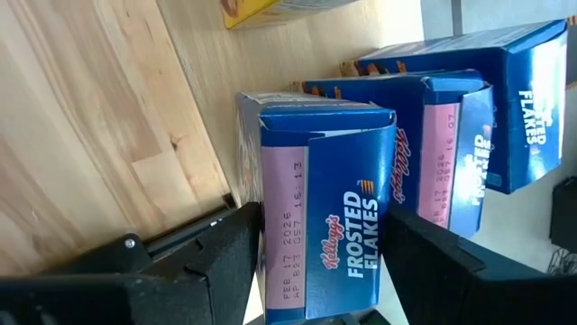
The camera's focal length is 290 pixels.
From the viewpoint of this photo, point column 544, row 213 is two hundred fifty-seven centimetres away.
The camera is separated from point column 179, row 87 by thirty-two centimetres.
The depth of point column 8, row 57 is twenty-five centimetres.
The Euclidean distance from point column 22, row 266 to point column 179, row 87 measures twenty-four centimetres.
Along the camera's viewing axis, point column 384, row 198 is nine centimetres out.
